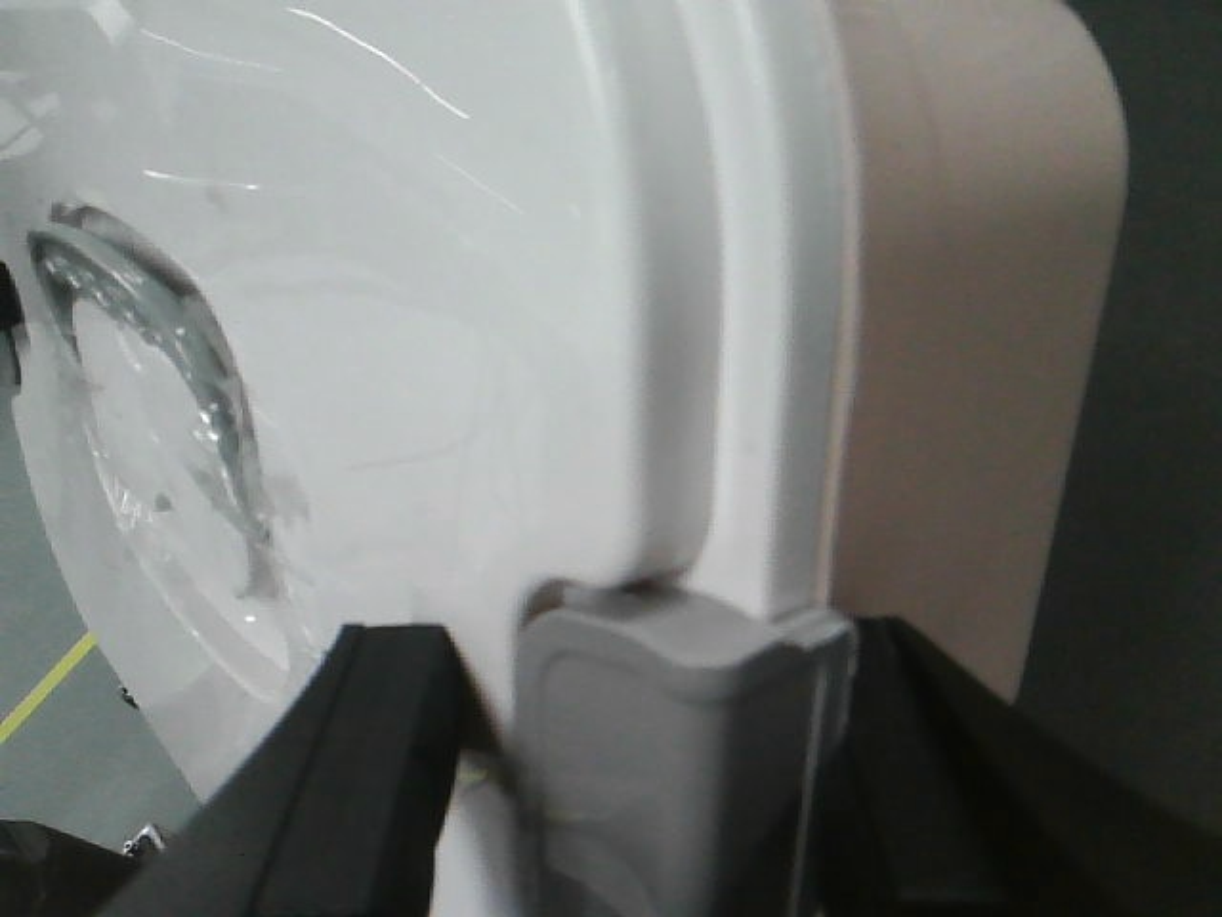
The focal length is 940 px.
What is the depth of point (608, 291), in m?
0.08
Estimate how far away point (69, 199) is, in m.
0.19
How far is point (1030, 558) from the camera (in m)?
0.12
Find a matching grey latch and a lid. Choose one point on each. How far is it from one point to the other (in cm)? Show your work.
Matching grey latch: pixel (669, 746), depth ≈ 8.4 cm
Lid: pixel (419, 325), depth ≈ 10.7 cm
Gap across the image ≈ 4.8 cm
Depth gap = 10.7 - 8.4 = 2.3 cm
Total distance = √(gap across the image² + depth gap²) = √(4.8² + 2.3²) = 5.3 cm
